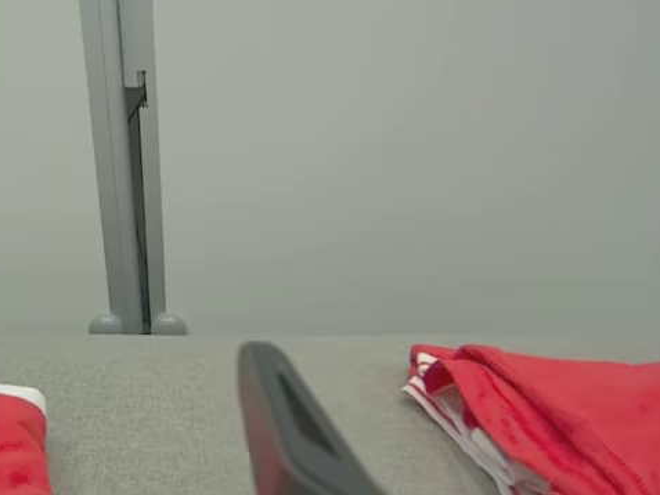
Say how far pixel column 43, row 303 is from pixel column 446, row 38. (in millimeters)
486 mm
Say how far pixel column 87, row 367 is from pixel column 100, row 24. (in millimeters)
388 mm
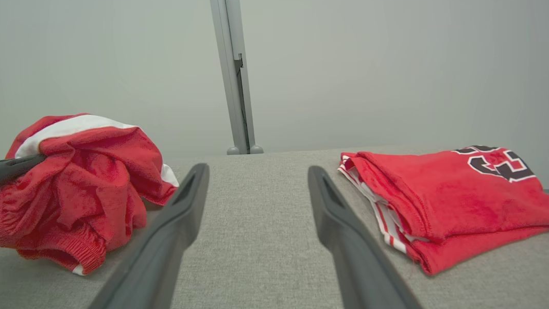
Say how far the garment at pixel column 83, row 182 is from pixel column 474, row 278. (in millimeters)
346 mm
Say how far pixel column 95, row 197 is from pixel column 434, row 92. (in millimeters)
760 mm
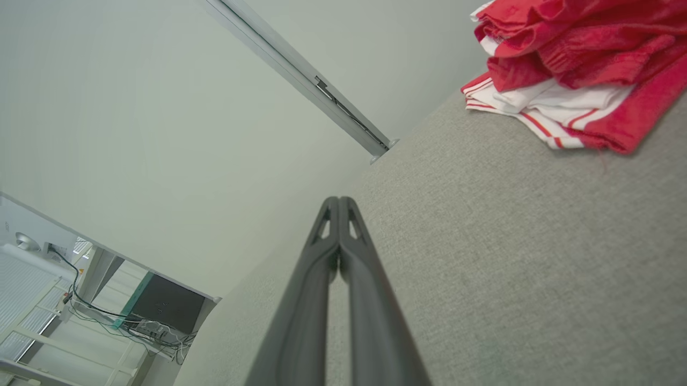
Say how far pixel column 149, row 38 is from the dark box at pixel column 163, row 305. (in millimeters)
2116 mm
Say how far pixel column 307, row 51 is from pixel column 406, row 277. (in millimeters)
570 mm
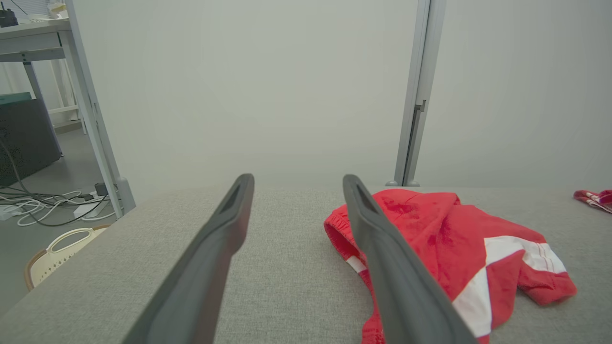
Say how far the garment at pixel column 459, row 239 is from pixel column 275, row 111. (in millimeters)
620 mm
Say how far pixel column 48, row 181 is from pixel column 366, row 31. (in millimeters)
2142 mm
